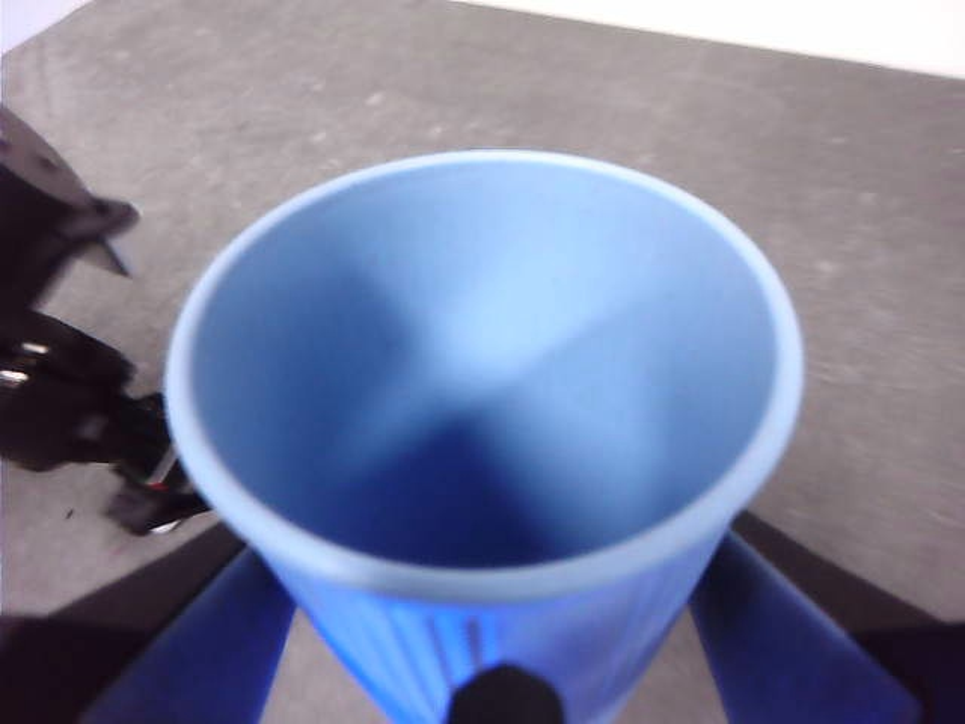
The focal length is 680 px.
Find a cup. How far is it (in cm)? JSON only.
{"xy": [484, 388], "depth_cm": 13.3}
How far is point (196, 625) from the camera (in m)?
0.09
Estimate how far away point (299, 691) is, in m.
0.32
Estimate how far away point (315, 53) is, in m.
0.68
